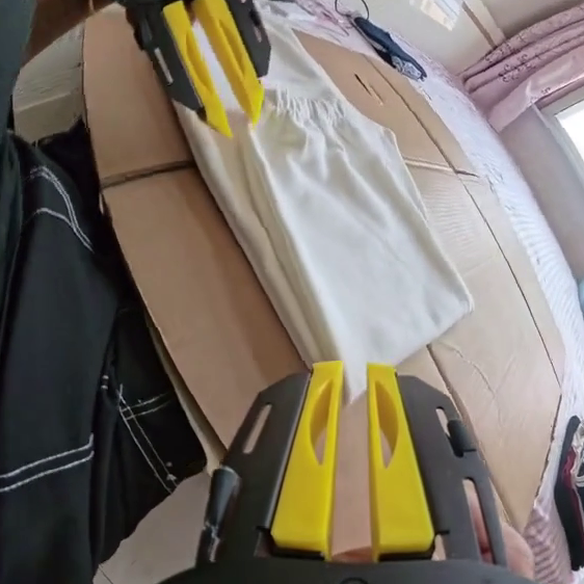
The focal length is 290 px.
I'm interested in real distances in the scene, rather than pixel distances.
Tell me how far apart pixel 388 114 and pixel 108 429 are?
2.624 feet

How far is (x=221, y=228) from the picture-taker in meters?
0.302

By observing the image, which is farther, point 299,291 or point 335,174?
point 335,174

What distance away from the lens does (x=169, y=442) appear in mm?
225

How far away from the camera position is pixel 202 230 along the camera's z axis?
292 mm

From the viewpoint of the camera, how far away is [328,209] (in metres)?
0.353

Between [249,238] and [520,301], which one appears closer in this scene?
[249,238]

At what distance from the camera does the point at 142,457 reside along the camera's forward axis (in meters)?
0.211

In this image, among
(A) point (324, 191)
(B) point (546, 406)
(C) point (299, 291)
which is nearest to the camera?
(C) point (299, 291)

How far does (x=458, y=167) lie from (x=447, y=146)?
9.5 centimetres

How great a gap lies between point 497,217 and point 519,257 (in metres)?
0.146

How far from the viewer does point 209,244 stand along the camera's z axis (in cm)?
28.8

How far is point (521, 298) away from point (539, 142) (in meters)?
2.122

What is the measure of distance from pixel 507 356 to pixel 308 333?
0.465 meters

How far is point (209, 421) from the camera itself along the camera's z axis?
0.218 m

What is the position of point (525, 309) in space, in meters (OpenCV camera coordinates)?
(0.610, 0.011, 0.614)

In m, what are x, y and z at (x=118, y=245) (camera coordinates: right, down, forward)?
(-0.159, -0.049, 0.253)

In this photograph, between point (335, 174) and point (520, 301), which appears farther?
point (520, 301)

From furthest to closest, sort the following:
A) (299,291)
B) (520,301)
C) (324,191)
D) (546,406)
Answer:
(520,301), (546,406), (324,191), (299,291)

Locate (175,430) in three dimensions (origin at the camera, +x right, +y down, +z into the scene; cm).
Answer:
(-10.8, 11.3, 22.9)

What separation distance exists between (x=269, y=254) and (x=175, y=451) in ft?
0.656

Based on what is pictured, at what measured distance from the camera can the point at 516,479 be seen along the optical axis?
1.096ft

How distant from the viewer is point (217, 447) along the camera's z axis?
0.714 ft
